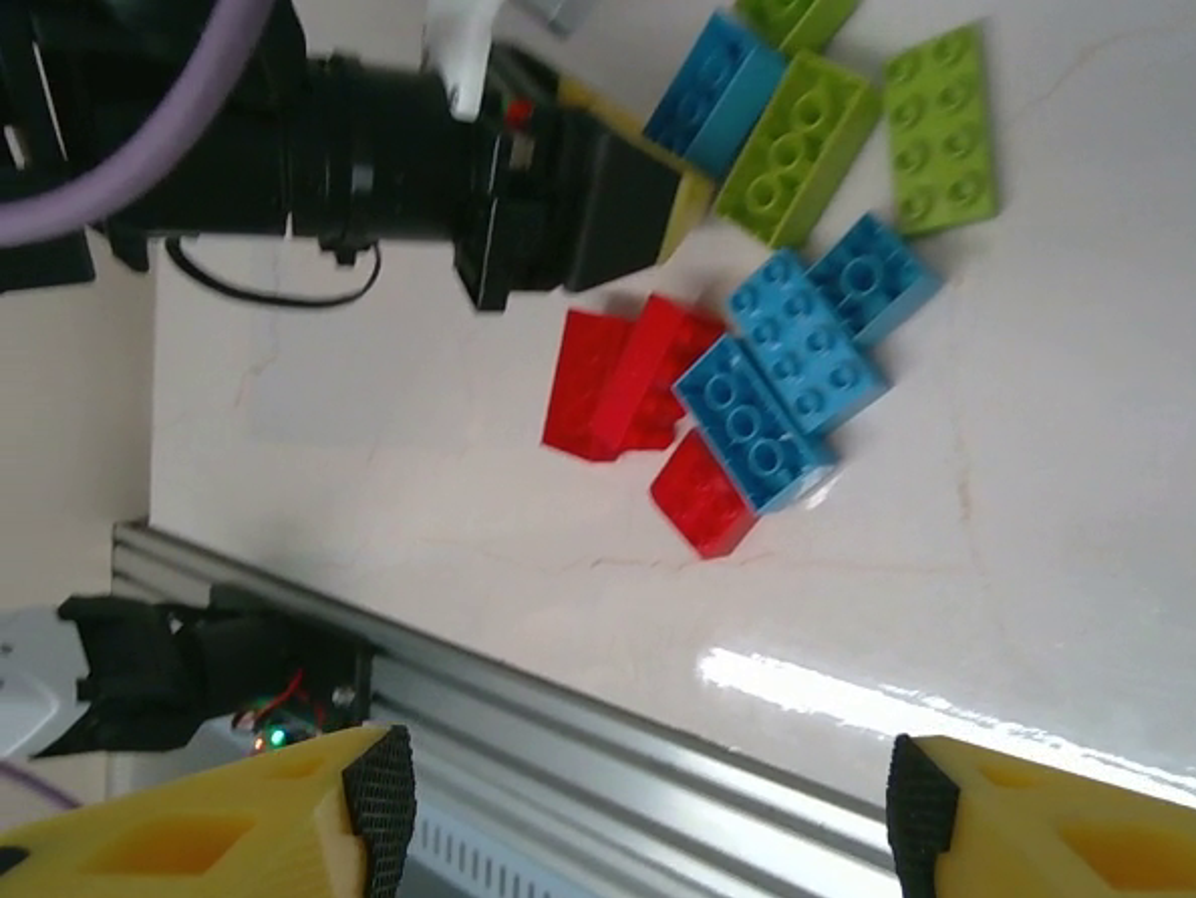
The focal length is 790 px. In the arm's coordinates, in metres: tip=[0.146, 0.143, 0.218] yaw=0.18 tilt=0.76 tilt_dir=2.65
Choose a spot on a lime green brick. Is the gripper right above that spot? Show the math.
Lime green brick: at (820, 115)
Spot straight below the gripper: (1026, 574)
Gap right in the image ≈ -0.067 m
Gap up in the image ≈ 0.163 m
Image right, in the arm's axes = (cos(yaw), sin(yaw)) = (cos(0.18), sin(0.18)) = (0.984, 0.179)
Image up, in the arm's axes = (-sin(yaw), cos(yaw)) = (-0.179, 0.984)
Move = gap right × image right + gap up × image up = -0.067 × (0.984, 0.179) + 0.163 × (-0.179, 0.984) = (-0.095, 0.148) m
New position = tip + move = (0.146, 0.143) + (-0.095, 0.148) = (0.051, 0.291) m
Length of the move = √((-0.095)² + 0.148²) = 0.176 m
Lined up (within 0.02 m)? 0.176 ≥ 0.02, so no
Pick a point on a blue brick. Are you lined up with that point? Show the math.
Blue brick: at (772, 462)
Spot straight below the gripper: (1026, 574)
Gap right in the image ≈ -0.086 m
Gap up in the image ≈ 0.037 m
Image right, in the arm's axes = (cos(yaw), sin(yaw)) = (cos(0.18), sin(0.18)) = (0.984, 0.179)
Image up, in the arm's axes = (-sin(yaw), cos(yaw)) = (-0.179, 0.984)
Move = gap right × image right + gap up × image up = -0.086 × (0.984, 0.179) + 0.037 × (-0.179, 0.984) = (-0.091, 0.021) m
New position = tip + move = (0.146, 0.143) + (-0.091, 0.021) = (0.055, 0.164) m
Length of the move = √((-0.091)² + 0.021²) = 0.093 m
Lined up (within 0.02 m)? 0.093 ≥ 0.02, so no
